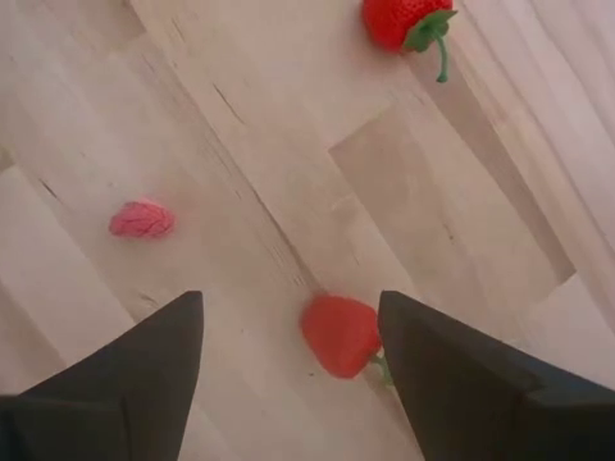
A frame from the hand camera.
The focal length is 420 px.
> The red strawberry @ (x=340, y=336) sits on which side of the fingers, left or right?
right
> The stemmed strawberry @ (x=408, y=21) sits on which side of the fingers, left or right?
right
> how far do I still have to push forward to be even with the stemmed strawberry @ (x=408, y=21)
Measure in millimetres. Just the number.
131
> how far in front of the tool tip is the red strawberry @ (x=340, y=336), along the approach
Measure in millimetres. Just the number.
83
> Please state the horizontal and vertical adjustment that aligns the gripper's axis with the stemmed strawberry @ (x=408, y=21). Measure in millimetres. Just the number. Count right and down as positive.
63, -83
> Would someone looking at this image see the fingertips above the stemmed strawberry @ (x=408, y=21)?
no
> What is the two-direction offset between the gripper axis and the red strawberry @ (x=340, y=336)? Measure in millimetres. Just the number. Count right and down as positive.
31, 67
